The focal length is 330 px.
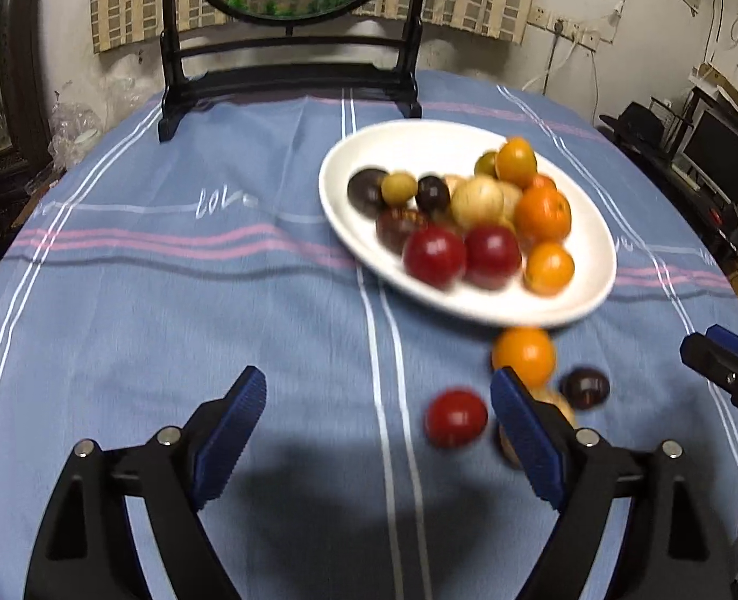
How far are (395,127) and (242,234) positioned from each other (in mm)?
189

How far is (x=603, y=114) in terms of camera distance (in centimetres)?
94.8

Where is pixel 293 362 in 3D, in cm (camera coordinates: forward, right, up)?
(17.9, -4.2, -3.5)

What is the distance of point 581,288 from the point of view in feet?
0.697

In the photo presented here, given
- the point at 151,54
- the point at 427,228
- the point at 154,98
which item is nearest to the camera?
the point at 427,228

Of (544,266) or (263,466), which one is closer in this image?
(263,466)

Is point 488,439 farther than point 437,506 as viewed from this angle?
Yes

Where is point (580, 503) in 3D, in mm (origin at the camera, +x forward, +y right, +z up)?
(49, 43, -44)

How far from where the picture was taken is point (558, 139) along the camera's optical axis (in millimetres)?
401

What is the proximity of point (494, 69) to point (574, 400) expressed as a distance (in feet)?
3.850

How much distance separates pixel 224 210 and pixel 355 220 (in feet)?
0.339

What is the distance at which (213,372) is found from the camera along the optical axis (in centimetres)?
16.7

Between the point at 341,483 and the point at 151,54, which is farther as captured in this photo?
the point at 151,54

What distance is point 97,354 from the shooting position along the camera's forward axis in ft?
0.520

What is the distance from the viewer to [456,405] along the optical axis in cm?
14.7

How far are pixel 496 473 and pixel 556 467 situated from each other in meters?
0.100

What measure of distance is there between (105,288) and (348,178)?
0.699ft

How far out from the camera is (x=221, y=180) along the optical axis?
0.260 meters

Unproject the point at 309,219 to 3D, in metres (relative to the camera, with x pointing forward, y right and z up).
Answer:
(0.252, -0.047, 0.063)

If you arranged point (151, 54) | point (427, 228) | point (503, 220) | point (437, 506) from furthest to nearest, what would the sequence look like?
point (151, 54) > point (503, 220) > point (427, 228) > point (437, 506)

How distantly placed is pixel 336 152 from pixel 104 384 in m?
0.246

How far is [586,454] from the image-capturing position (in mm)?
62

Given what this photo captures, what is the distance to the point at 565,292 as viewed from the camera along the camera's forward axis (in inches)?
8.56
